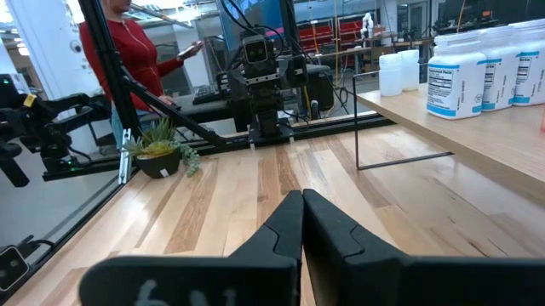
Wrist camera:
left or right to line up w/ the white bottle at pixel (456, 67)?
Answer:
right
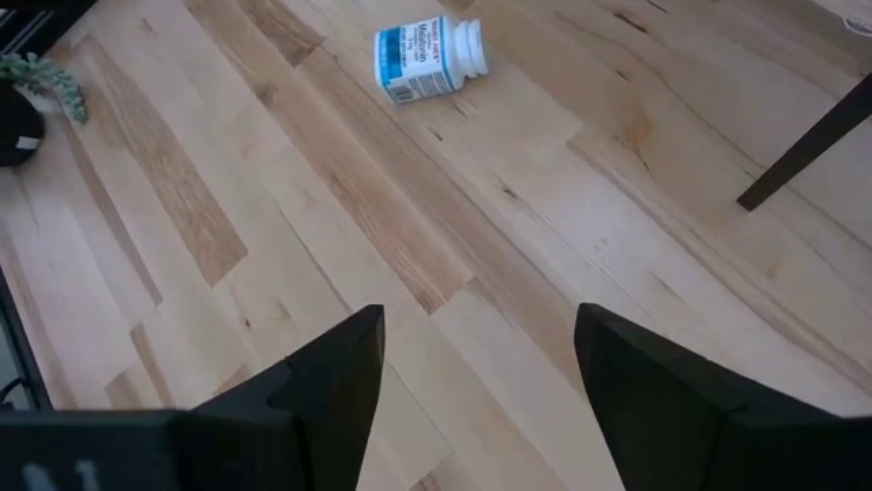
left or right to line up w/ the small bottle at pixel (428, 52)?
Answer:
left
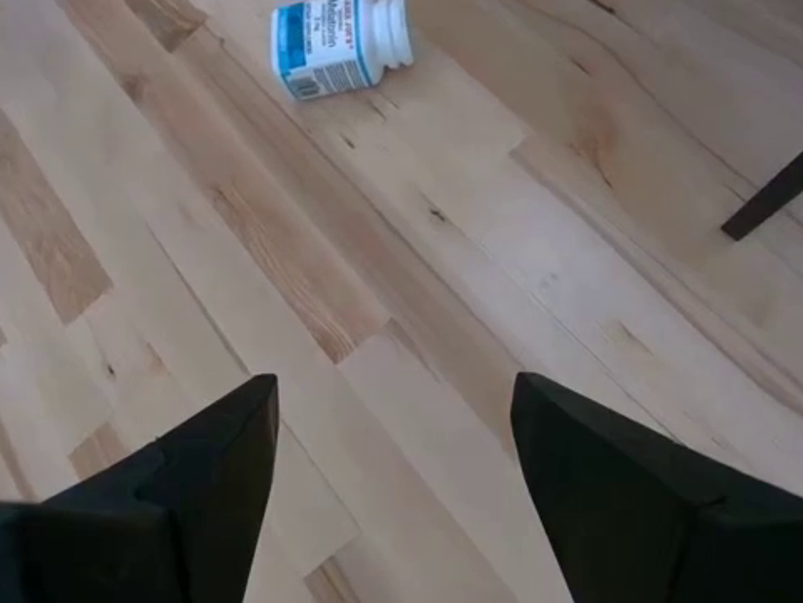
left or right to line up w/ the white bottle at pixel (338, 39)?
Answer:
left
